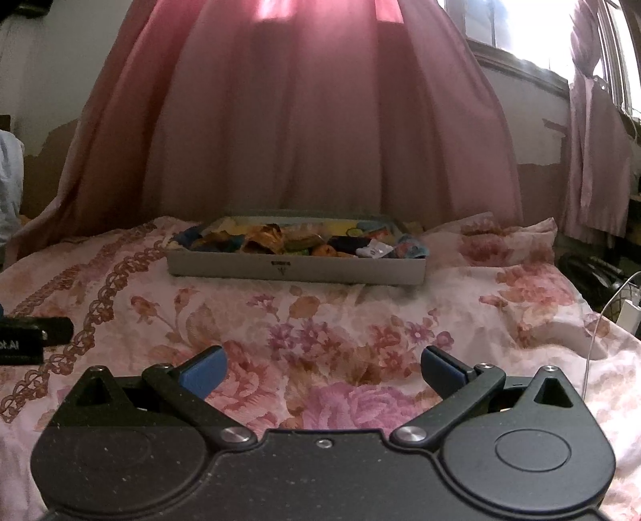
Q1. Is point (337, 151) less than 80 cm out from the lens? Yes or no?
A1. Yes.

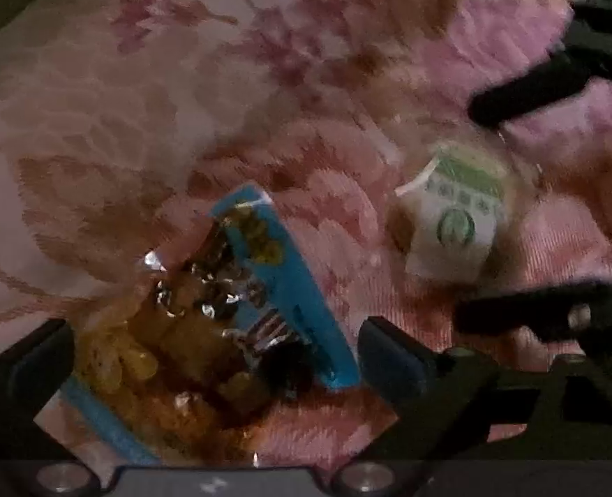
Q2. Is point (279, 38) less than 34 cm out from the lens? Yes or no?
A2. Yes.

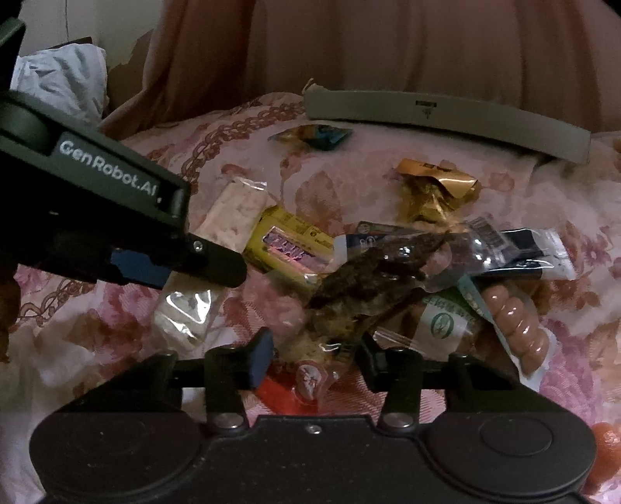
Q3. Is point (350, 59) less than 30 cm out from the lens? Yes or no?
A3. No.

